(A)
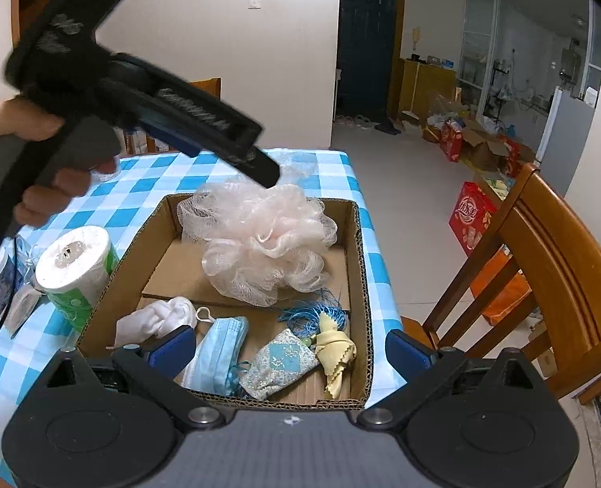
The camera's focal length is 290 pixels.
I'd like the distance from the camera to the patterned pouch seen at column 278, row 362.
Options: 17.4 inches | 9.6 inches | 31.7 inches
9.6 inches
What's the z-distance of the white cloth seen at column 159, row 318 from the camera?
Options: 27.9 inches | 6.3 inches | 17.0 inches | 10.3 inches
10.3 inches
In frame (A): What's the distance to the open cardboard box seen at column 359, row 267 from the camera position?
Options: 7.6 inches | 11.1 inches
11.1 inches
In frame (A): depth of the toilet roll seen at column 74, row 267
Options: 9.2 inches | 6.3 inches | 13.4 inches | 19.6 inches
9.2 inches
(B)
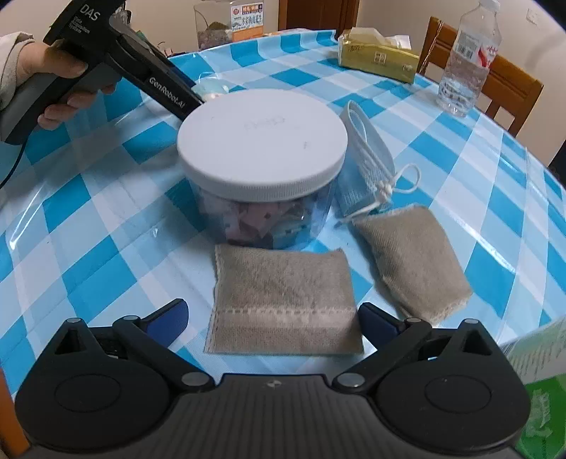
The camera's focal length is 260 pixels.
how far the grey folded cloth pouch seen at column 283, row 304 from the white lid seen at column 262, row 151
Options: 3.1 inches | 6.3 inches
3.1 inches
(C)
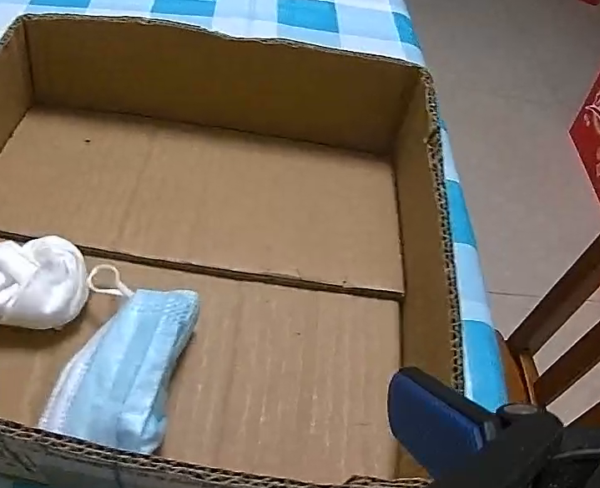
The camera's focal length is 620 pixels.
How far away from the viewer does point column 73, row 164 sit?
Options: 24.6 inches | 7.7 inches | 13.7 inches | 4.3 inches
13.7 inches
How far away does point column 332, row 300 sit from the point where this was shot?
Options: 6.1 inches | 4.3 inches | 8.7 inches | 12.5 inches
12.5 inches
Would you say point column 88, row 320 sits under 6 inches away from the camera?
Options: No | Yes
No
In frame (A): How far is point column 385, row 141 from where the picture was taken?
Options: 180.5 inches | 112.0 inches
112.0 inches
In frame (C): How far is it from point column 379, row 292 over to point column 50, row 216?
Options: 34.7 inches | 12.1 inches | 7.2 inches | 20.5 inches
7.2 inches
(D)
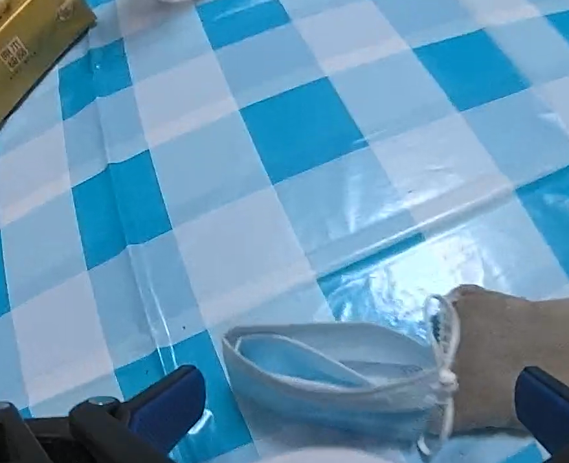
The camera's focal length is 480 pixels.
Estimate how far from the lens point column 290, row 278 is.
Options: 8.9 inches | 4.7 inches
8.9 inches
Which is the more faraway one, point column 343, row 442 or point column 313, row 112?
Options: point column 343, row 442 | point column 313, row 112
point column 313, row 112
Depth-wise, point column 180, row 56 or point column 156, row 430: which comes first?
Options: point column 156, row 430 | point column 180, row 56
point column 156, row 430
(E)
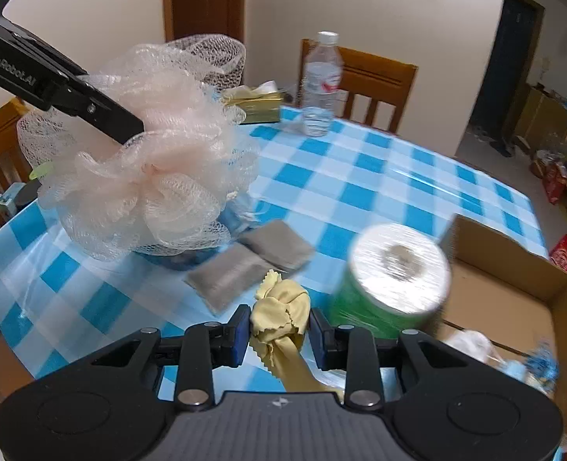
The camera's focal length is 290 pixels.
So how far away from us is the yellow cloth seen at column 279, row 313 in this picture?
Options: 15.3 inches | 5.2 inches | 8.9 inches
5.2 inches
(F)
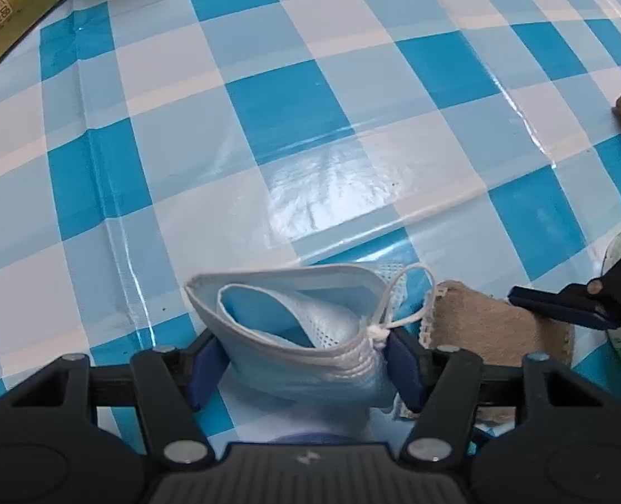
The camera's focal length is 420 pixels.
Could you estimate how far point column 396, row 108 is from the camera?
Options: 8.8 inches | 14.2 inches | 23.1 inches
8.8 inches
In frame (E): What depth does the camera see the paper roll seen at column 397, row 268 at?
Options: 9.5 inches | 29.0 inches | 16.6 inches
9.5 inches
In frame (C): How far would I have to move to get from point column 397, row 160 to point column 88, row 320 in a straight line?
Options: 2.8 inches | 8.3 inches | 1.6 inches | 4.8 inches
8.3 inches
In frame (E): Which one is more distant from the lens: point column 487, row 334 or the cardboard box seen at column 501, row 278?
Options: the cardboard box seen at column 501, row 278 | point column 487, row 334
the cardboard box seen at column 501, row 278
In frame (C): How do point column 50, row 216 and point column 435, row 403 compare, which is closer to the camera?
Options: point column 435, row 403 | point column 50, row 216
point column 435, row 403
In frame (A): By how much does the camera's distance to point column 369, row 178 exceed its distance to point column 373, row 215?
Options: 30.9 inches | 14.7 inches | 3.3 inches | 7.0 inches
14.7 inches
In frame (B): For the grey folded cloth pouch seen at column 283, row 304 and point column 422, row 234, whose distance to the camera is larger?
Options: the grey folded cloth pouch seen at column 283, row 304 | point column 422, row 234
point column 422, row 234
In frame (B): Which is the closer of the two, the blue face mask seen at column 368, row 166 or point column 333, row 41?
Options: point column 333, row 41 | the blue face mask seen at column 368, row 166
the blue face mask seen at column 368, row 166
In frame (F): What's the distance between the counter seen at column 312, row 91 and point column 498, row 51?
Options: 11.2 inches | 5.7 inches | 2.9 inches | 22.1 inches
5.7 inches
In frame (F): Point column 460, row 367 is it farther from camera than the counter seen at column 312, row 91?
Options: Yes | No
No
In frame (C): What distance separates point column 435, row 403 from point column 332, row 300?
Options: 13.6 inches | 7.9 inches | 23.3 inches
7.9 inches
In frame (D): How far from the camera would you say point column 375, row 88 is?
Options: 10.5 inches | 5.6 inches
10.5 inches
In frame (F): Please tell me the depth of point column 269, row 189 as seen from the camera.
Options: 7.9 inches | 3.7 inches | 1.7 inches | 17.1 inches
7.9 inches
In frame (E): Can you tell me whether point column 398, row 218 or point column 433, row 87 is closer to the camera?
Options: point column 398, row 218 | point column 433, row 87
point column 398, row 218
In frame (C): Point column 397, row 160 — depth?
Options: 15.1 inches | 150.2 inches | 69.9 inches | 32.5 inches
15.1 inches
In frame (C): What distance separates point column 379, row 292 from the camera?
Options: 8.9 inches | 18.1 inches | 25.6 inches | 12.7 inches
12.7 inches
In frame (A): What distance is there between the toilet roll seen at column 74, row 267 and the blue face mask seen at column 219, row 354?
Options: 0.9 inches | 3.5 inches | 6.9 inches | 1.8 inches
6.9 inches
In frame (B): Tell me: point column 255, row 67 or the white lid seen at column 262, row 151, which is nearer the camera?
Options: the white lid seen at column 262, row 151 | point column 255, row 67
the white lid seen at column 262, row 151
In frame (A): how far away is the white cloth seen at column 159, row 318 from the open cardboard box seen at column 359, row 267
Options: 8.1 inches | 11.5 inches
8.1 inches
